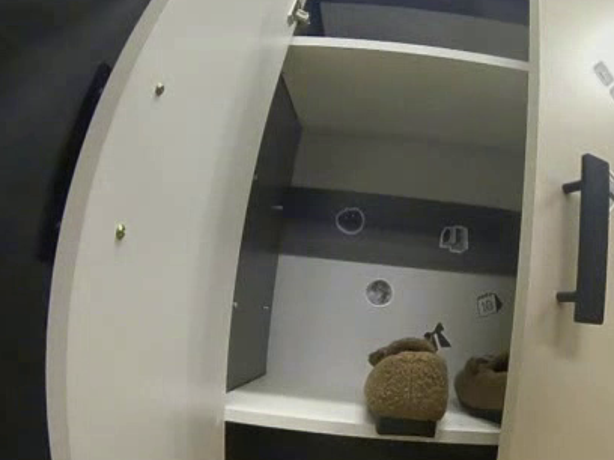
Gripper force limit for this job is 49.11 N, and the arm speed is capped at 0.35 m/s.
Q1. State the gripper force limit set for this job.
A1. The gripper force limit is 49.11 N.

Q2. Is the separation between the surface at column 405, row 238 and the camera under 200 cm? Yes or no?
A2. yes

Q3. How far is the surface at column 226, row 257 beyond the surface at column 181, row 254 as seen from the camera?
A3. around 10.8 cm

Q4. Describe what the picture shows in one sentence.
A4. A white cabinet with its left door open shows a pair of fuzzy brown shoes on a shelf, with small stickers on the back panel.

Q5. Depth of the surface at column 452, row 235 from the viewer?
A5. around 74.3 cm

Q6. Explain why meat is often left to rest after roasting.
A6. Resting lets the juices settle back through the meat so it stays moist when cut.

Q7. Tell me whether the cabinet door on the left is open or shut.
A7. It is open.

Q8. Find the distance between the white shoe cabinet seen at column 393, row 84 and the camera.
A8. around 61.3 cm

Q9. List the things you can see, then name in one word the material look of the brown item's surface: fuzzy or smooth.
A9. Fuzzy

